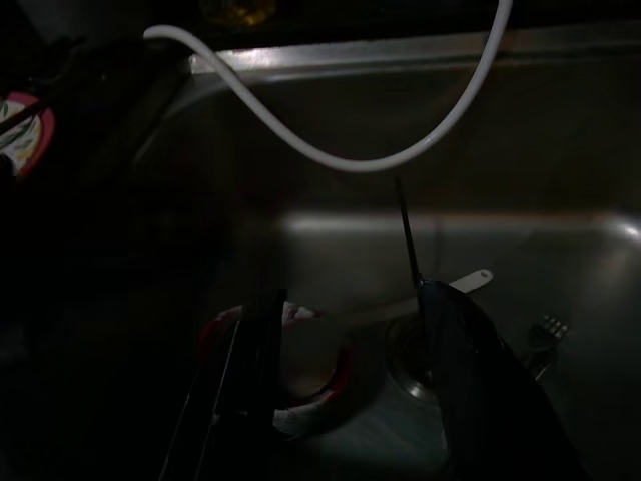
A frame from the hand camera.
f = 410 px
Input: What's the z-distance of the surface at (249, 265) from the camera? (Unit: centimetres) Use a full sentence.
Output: Looking through the camera, the surface at (249, 265) is about 45.5 cm away.
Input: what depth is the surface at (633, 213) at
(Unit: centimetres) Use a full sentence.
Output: The surface at (633, 213) lies at roughly 40.1 cm from the camera.
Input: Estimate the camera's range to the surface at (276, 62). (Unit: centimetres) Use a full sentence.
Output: The distance from the camera to the surface at (276, 62) is 37.5 cm.
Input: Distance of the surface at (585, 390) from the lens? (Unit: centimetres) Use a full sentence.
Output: The distance from the camera to the surface at (585, 390) is 33.9 cm.
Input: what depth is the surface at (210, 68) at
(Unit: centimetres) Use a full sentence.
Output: The distance from the camera to the surface at (210, 68) comes out to 38.3 cm.
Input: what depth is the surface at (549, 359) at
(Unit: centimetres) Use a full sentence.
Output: The surface at (549, 359) sits 36.1 cm from the camera.
